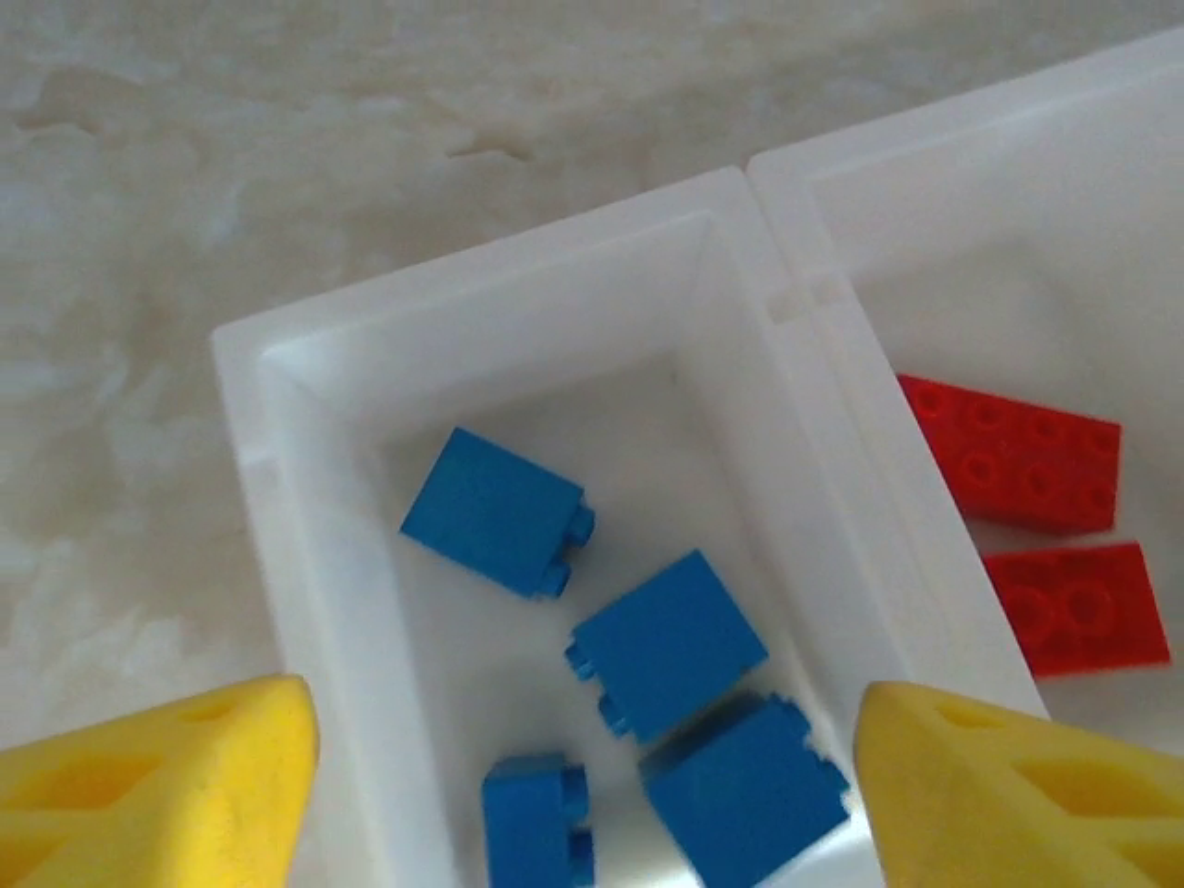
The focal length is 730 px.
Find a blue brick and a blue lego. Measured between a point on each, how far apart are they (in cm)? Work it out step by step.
Blue brick: pixel (742, 794), depth ≈ 17.0 cm
Blue lego: pixel (491, 509), depth ≈ 18.8 cm
Difference across the image ≈ 9.0 cm
Depth difference = 18.8 - 17.0 = 1.8 cm
Distance = √(difference across the image² + depth difference²) = √(9.0² + 1.8²) = 9.2 cm
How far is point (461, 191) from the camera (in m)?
0.248
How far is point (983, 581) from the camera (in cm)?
13.6
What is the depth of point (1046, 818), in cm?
6.0
